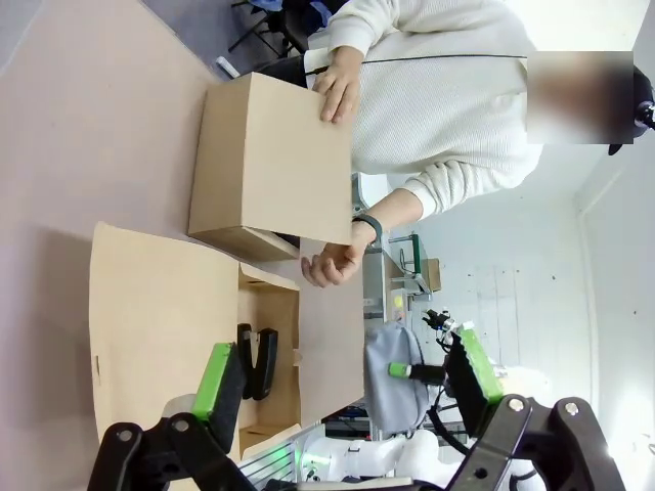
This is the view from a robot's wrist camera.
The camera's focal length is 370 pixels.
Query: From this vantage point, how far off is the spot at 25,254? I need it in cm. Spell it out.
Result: twenty-five centimetres
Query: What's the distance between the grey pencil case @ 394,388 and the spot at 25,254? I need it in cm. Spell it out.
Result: sixty centimetres
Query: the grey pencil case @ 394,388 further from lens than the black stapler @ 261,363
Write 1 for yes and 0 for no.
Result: 1
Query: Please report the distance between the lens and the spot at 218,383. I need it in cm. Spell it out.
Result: eleven centimetres
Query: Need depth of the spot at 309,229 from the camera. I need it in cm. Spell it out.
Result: fifty-six centimetres
